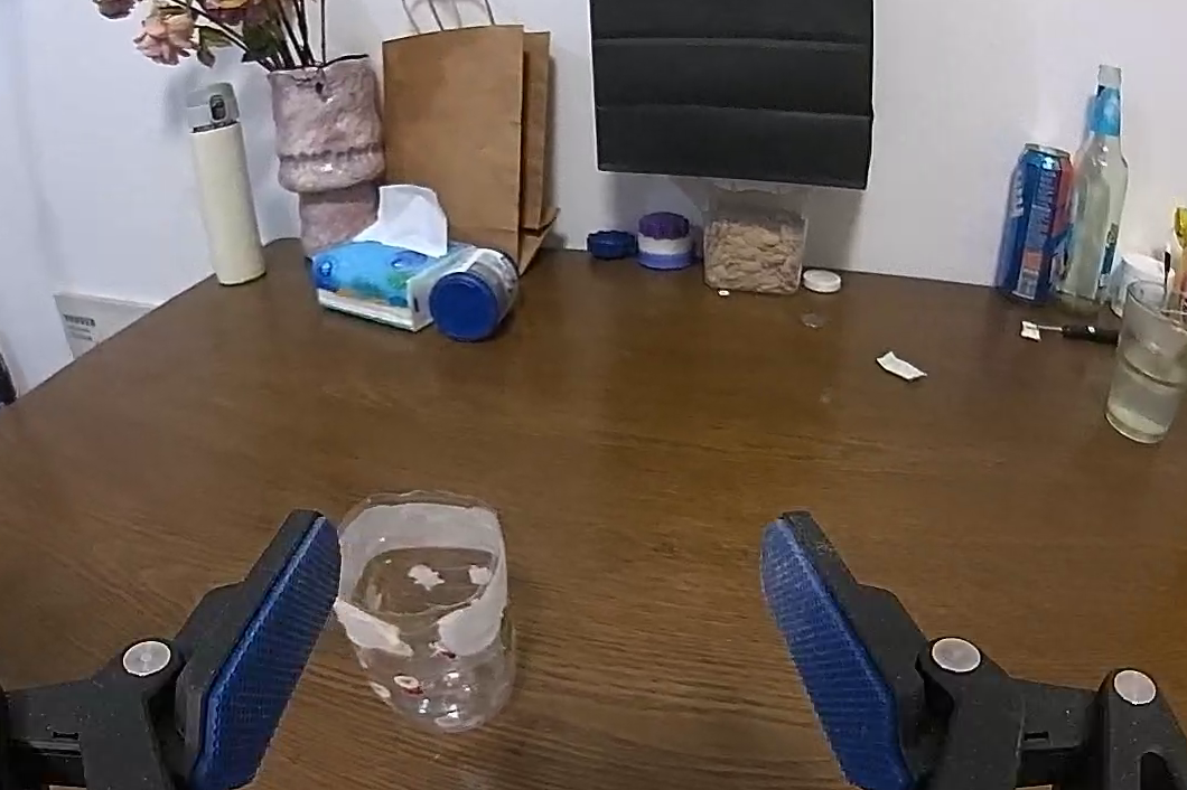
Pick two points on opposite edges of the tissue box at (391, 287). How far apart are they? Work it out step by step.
Real size ≈ 7.3 cm
Opposite edges: (391, 324), (393, 246)
Apparent size = √((393 − 391)² + (324 − 246)²) = 78 px
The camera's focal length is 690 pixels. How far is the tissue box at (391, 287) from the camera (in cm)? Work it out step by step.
Distance = focal length × real size / apparent size = 690 × 7.3 / 78 = 64.6 cm
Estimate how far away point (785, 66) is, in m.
0.526
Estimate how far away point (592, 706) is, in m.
0.272
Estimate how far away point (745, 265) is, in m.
0.652
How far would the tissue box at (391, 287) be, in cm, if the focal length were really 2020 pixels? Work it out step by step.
Distance = focal length × real size / apparent size = 2020 × 7.3 / 78 = 189.1 cm
